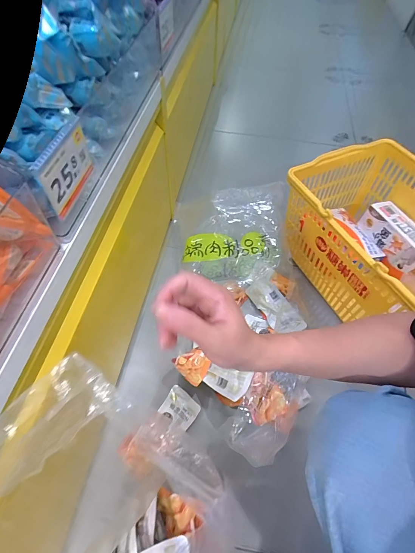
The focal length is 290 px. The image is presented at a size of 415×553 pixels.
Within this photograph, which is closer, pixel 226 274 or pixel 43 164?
pixel 43 164

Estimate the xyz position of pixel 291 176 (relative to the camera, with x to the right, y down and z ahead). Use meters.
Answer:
(0.185, -0.221, 0.649)

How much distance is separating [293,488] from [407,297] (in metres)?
0.396

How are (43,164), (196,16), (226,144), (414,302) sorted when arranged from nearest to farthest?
(43,164) < (414,302) < (196,16) < (226,144)

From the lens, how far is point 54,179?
0.298 meters

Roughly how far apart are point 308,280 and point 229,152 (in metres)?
0.768

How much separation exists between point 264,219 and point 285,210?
0.295 ft

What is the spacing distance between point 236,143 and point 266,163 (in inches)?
6.53

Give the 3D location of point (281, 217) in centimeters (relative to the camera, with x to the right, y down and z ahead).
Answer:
(18.2, -14.6, 72.6)

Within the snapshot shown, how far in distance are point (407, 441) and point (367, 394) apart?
5.8cm

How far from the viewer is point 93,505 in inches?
20.84

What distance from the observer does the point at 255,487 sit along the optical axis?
21.12 inches

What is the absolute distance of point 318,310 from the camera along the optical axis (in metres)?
0.740

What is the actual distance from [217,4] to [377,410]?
146.5 centimetres

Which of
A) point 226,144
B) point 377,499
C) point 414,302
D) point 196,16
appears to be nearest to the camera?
point 377,499

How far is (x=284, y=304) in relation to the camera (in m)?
0.685

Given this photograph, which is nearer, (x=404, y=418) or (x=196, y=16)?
(x=404, y=418)

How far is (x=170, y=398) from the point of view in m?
0.602

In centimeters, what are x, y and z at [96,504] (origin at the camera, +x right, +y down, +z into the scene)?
(-19.9, 40.9, 52.9)

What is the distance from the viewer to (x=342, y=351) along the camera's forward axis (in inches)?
12.16

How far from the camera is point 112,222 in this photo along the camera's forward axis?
0.477m

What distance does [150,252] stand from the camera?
0.812 m

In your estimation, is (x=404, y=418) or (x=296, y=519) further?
(x=296, y=519)
